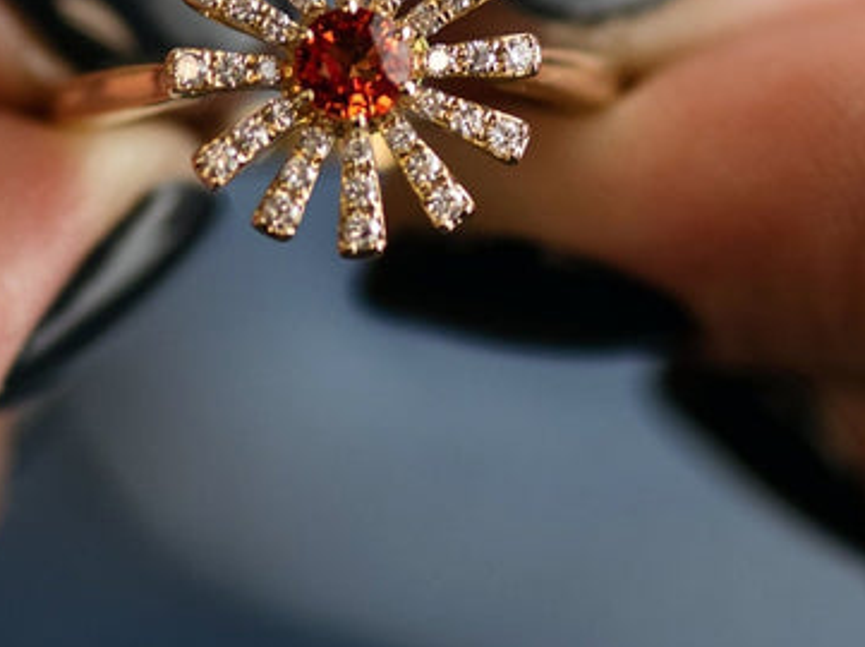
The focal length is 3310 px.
1. Tell me the distance between the sunburst ring setting at pixel 348,68 and the spot at 693,87.
1.4 centimeters
2. distance from camera to the red center gemstone?
11.4 centimeters
3. i need the depth for the sunburst ring setting at pixel 348,68
11.4 centimeters
4. I want to know how far the spot at 698,61 is from the camera.
12.1 centimeters
5. What's the distance from my viewpoint to the spot at 643,20?
12.3 centimeters
6. How far back from the lens is the spot at 377,17?
11.4 centimeters
